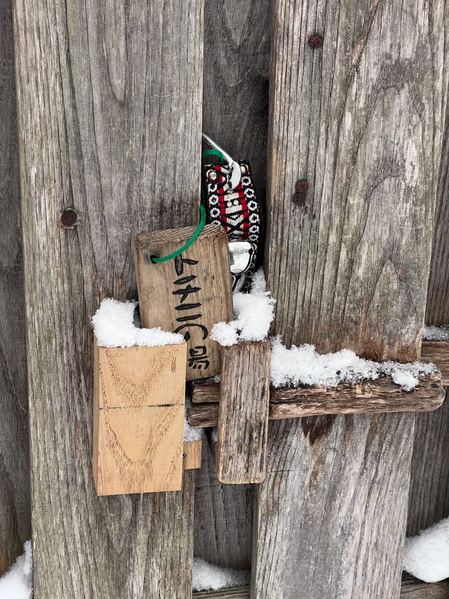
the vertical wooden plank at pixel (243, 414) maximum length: 91 millimetres
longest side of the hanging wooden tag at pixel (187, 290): 93 millimetres
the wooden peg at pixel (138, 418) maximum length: 91 millimetres
